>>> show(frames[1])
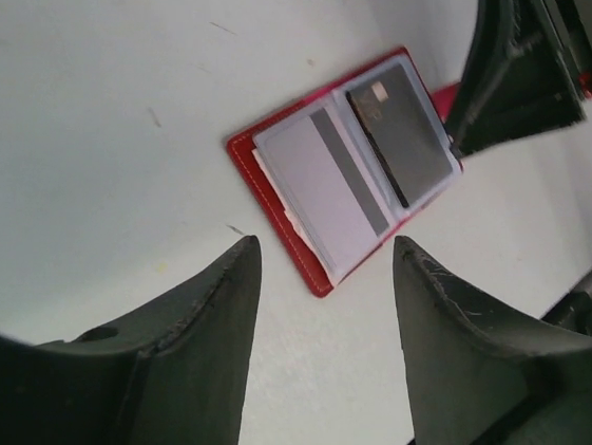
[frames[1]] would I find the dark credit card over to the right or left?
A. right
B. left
A. right
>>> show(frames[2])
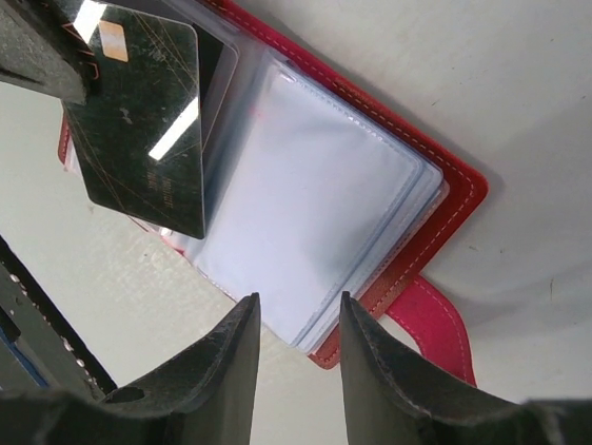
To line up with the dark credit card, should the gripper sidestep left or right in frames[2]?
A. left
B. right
A. left
